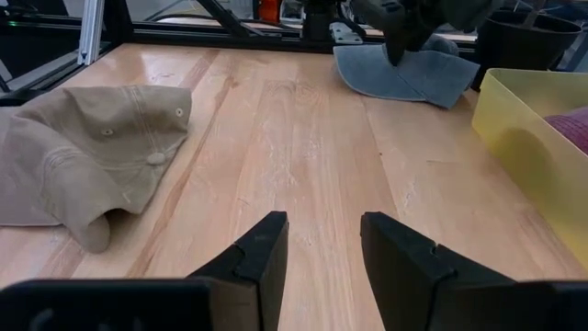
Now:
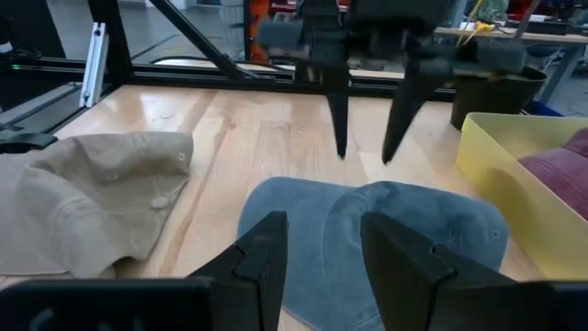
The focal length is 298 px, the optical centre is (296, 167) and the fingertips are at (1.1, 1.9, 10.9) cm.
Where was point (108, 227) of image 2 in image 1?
[98, 178]
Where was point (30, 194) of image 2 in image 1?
[18, 144]
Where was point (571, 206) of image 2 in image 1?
out of view
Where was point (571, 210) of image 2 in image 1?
out of view
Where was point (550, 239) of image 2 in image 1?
[572, 200]
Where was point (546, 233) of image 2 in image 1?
[567, 194]
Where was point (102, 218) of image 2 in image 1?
[92, 169]
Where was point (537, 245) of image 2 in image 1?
[555, 207]
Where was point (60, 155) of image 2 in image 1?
[49, 106]
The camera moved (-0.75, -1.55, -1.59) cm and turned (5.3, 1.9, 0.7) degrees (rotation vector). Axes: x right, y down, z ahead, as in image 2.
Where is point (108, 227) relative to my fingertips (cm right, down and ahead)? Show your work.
In image 1: (98, 178)
Lens distortion: small
Without the rotation = (98, 178) rotated by (-5.3, -1.9, -0.7) degrees = (82, 209)
Disparity in x = 82 − 108 = -26 px
Pixels from centre = 82 − 296 = -214 px
Depth = (focal length × move right − pixels from centre × move ahead) ÷ disparity = (298 × (-0.75) − (-214) × (-1.59)) ÷ (-26) = (-223.5 − 340.26) ÷ (-26) = -563.76 ÷ (-26) = 21.7 cm
Right of the camera = (x − centre x) × depth ÷ focal length = (108 − 296) × 21.7 ÷ 298 = -13.7 cm
Down from the camera = (y − centre y) × depth ÷ focal length = (227 − 167) × 21.7 ÷ 298 = 4.4 cm
Offset = (right, down, depth) − fingertips = (-13.7, 4.4, 21.7) − (1.1, 1.9, 10.9) = (-14.8, 2.5, 10.8) cm
Between the fingers? no
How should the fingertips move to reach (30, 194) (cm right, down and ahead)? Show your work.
In image 1: (18, 144)
Lens distortion: small
Without the rotation = (18, 144) rotated by (-5.3, -1.9, -0.7) degrees = (0, 175)
Disparity in x = 0 − 30 = -30 px
Pixels from centre = 0 − 296 = -296 px
Depth = (focal length × move right − pixels from centre × move ahead) ÷ disparity = (298 × (-0.75) − (-296) × (-1.59)) ÷ (-30) = (-223.5 − 470.64) ÷ (-30) = -694.14 ÷ (-30) = 23.1 cm
Right of the camera ≈ -20.8 cm
Down from the camera ≈ 2.1 cm
Offset = (right, down, depth) − fingertips = (-20.8, 2.1, 23.1) − (1.1, 1.9, 10.9) = (-21.9, 0.2, 12.2) cm
Between the fingers? no
